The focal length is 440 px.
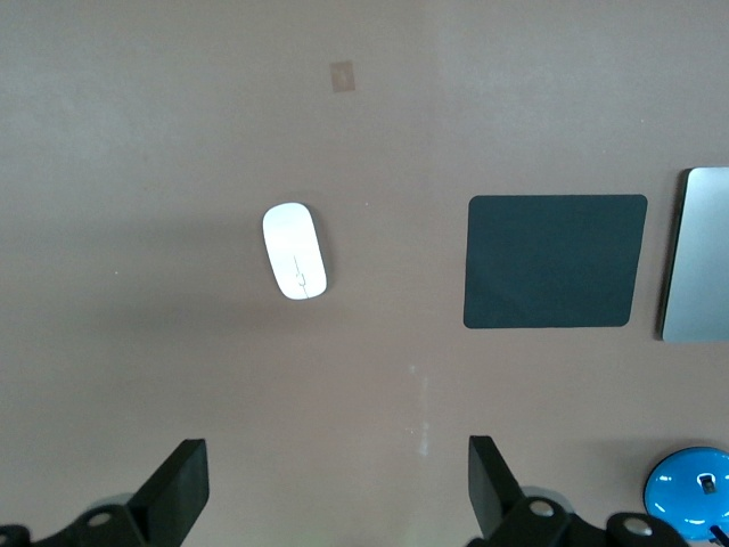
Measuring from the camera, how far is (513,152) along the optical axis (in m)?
0.491

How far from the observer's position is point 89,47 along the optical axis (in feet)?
1.500

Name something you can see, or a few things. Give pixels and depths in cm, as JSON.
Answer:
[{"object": "mouse", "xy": [294, 252], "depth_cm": 50.2}]

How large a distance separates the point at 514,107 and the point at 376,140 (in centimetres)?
15.4

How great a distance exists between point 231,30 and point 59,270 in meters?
0.344

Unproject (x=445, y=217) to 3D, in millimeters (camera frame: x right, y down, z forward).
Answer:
(90, -71, 510)

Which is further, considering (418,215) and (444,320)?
(444,320)

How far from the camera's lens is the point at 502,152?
1.610ft

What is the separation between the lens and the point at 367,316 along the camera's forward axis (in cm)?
54.3

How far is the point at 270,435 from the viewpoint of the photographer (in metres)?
0.589

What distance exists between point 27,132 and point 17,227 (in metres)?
0.110

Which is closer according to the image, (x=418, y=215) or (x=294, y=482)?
(x=418, y=215)

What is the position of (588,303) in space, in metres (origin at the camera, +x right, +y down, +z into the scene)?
(0.271, 0.031, 0.541)

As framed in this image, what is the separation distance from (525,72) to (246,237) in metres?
0.358

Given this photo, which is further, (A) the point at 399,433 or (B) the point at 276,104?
(A) the point at 399,433

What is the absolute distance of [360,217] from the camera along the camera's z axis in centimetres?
51.0

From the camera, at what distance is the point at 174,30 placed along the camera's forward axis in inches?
17.85

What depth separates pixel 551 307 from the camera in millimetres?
541
